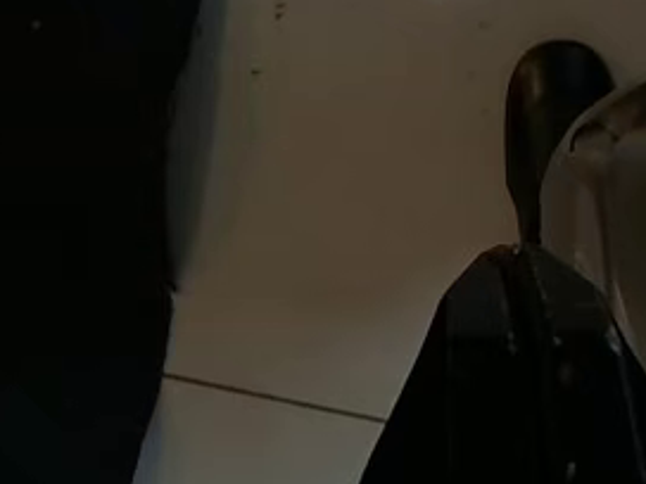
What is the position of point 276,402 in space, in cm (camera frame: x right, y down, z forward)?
(-2.8, 10.4, 63.4)

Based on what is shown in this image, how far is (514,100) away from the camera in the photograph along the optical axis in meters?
0.57

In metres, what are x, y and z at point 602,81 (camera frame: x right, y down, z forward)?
(0.169, -0.097, 0.553)

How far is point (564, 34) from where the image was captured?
1.851 ft

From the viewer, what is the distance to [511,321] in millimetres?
86

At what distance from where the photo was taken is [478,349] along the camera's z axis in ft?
0.27

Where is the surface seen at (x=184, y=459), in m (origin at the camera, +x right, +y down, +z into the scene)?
(-0.089, 0.141, 0.647)

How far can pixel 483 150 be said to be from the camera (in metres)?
0.59

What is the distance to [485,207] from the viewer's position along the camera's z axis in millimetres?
598

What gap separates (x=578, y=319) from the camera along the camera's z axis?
8.5 cm

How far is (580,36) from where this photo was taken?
563 mm

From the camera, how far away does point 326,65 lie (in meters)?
0.58

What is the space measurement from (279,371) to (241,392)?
0.03 metres

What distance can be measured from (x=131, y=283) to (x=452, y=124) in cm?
22.3
